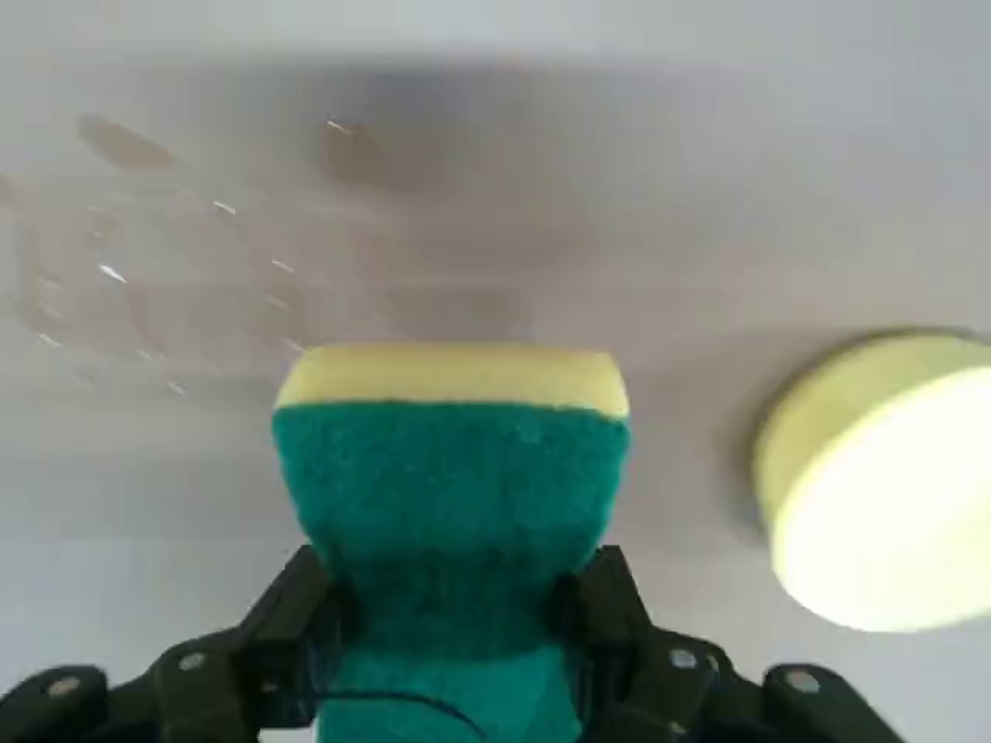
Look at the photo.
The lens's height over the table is 18.5 centimetres.
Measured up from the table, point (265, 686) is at 12.4 centimetres.
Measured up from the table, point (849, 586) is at 4.9 centimetres.
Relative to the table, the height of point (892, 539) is 4.6 centimetres.
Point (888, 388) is 3.7 centimetres above the table.
